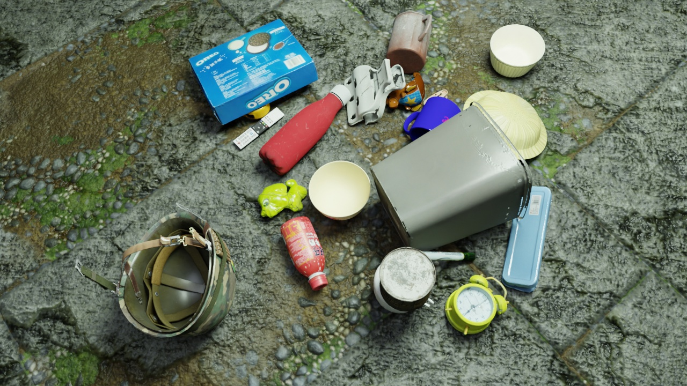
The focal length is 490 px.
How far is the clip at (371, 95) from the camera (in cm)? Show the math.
Opposite edges: (366, 64), (366, 124)
True size: about 12.9 cm
Size in the image = 124 - 64 = 60 px
Distance from the camera = focal length * true size / size in the image = 490 * 12.9 / 60 = 105.3 cm
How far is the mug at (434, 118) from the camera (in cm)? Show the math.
Opposite edges: (404, 131), (452, 101)
True size: about 11.9 cm
Size in the image = sqrt((452 - 404)^2 + (131 - 101)^2) = 57 px
Distance from the camera = focal length * true size / size in the image = 490 * 11.9 / 57 = 102.3 cm
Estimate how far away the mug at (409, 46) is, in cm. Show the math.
Opposite edges: (417, 11), (405, 73)
True size: about 13.9 cm
Size in the image = sqrt((417 - 405)^2 + (73 - 11)^2) = 63 px
Distance from the camera = focal length * true size / size in the image = 490 * 13.9 / 63 = 108.1 cm
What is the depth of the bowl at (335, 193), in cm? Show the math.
Opposite edges: (308, 190), (370, 190)
True size: about 12.2 cm
Size in the image = 370 - 308 = 62 px
Distance from the camera = focal length * true size / size in the image = 490 * 12.2 / 62 = 96.4 cm
